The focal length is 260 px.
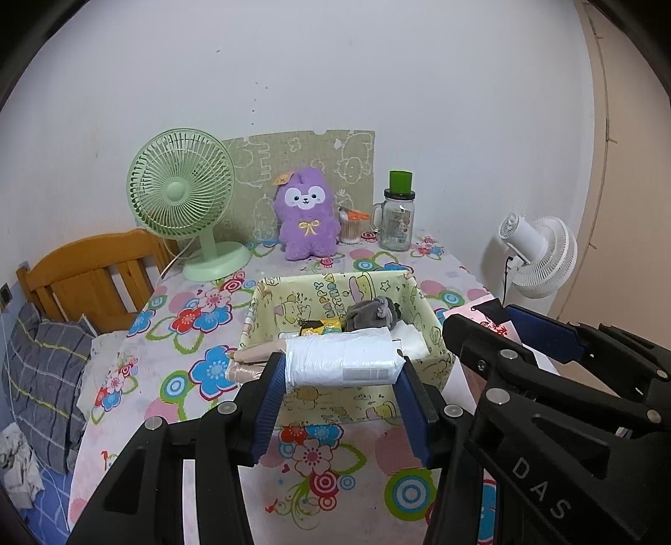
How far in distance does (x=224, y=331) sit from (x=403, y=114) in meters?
0.645

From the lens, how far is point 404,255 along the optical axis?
0.575 metres

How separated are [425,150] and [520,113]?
1.406 ft

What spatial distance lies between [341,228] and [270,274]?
0.211 meters

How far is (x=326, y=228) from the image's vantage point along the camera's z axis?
0.548 m

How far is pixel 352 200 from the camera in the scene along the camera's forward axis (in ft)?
2.132

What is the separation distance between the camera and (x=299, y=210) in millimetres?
533

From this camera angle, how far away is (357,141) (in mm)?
563

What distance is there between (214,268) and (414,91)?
65.9 centimetres

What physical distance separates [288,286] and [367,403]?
0.167 m

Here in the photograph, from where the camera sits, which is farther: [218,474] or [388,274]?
[388,274]

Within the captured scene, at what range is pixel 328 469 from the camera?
0.685ft

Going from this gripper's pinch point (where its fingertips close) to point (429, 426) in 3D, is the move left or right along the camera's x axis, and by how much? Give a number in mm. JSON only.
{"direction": "right", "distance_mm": 28}

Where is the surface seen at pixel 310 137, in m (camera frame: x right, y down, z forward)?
(-0.067, -0.376, 0.541)

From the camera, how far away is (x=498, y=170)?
2.131 feet

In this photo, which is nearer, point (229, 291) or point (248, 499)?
point (248, 499)

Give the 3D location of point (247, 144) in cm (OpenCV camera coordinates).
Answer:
(-21.9, -36.0, 52.1)

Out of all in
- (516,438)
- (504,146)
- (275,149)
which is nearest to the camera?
(516,438)

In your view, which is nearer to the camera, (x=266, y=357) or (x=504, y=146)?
(x=266, y=357)

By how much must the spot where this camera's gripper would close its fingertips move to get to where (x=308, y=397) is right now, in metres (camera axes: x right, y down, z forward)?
(-0.025, 0.053, 0.073)

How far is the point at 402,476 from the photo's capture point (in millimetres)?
199

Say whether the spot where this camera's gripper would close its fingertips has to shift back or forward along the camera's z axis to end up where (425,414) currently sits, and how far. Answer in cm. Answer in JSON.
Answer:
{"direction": "back", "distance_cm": 5.8}

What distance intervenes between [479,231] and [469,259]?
0.108m

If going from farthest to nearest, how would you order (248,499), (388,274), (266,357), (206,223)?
(206,223), (388,274), (248,499), (266,357)

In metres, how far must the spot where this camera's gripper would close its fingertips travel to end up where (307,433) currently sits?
0.163

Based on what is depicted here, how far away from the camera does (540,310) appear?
1036mm

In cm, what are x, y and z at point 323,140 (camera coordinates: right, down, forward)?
(-3.5, -37.2, 55.1)
